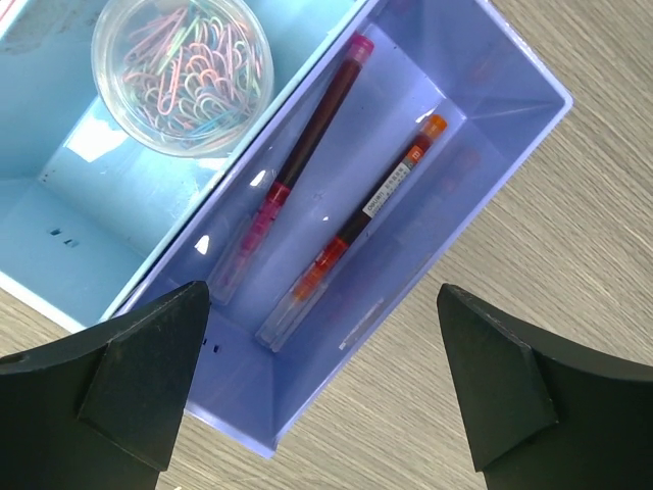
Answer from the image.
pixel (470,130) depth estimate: 18.6cm
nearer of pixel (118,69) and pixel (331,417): pixel (118,69)
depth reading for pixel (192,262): 19.9cm
